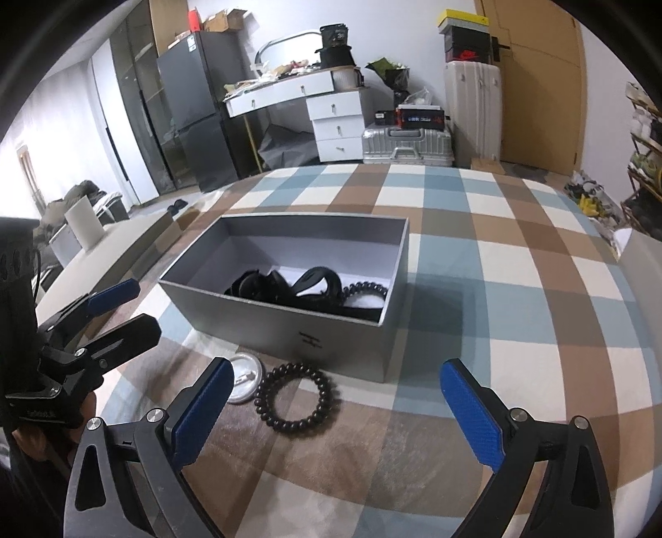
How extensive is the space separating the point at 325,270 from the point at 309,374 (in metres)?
0.073

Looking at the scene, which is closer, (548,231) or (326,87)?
(548,231)

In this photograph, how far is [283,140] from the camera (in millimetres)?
1718

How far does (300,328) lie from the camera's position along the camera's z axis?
0.138 m

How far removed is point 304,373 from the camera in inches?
6.52

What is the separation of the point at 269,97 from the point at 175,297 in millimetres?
1678

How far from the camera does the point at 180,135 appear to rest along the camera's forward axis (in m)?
1.545

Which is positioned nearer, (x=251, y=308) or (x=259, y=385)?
(x=251, y=308)

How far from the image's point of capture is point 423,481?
106mm

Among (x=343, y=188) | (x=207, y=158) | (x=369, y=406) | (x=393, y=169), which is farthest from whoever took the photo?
(x=207, y=158)

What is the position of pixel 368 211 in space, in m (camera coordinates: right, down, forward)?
(0.039, -0.098, 0.316)

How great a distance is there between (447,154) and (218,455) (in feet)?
4.580

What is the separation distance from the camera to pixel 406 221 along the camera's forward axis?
171mm

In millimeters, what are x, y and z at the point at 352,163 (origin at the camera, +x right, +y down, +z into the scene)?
(90, -819, 1544)

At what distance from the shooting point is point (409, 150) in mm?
1130

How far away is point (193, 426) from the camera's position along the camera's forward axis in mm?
66

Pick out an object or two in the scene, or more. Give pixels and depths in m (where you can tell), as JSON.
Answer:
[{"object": "black bead bracelet", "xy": [298, 397]}, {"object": "round silver pin badge", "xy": [246, 379], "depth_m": 0.169}, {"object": "grey open box", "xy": [290, 327], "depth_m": 0.141}]

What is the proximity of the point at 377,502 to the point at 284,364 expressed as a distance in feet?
0.366
